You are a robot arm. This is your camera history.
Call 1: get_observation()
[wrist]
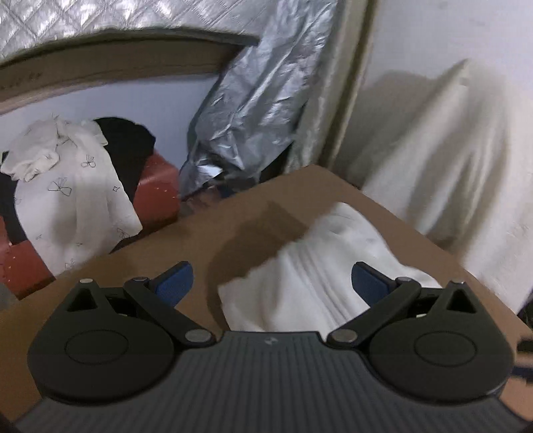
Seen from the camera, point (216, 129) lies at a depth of twenty-seven inches.
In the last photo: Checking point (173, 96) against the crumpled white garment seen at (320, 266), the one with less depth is the crumpled white garment seen at (320, 266).
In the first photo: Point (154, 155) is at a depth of eighteen inches.
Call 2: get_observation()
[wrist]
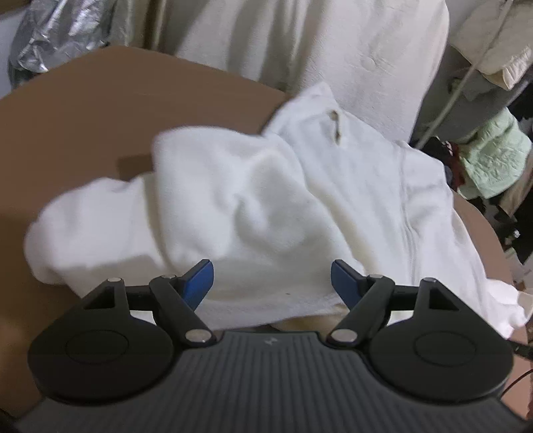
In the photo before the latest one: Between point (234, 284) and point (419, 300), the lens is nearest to point (419, 300).
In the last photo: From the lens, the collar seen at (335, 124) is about eighteen inches away.
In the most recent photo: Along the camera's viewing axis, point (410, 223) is fifteen inches out.
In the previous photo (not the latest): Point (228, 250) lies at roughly sixteen inches from the camera.
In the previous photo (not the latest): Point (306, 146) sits forty inches from the camera.
